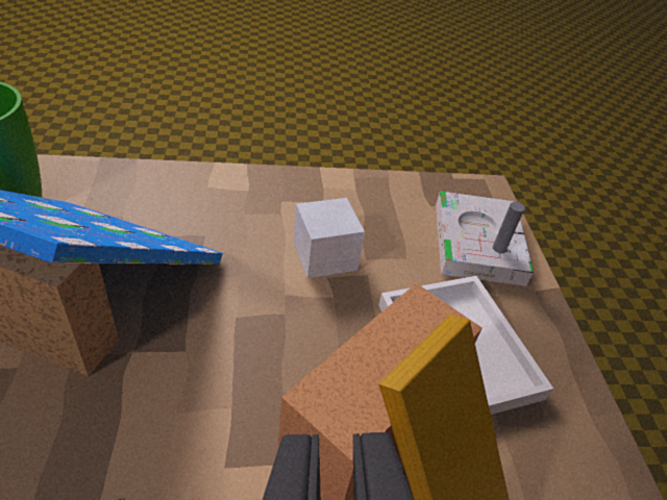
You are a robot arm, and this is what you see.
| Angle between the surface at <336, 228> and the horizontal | 0 deg |
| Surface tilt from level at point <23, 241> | 47 deg |
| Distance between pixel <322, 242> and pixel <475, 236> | 13.8 cm |
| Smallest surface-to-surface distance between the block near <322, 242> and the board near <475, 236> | 6.9 cm |
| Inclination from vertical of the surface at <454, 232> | 89 deg |
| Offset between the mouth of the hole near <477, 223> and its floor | 0.5 cm |
